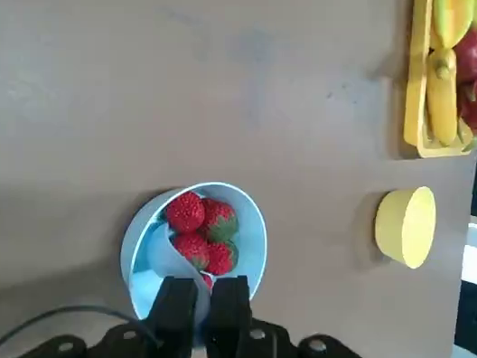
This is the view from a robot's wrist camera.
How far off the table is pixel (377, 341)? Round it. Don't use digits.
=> Zero centimetres
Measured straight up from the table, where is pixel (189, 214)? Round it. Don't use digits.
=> Three centimetres
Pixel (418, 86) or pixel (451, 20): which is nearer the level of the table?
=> Pixel (418, 86)
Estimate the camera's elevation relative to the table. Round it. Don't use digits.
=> Twenty-four centimetres
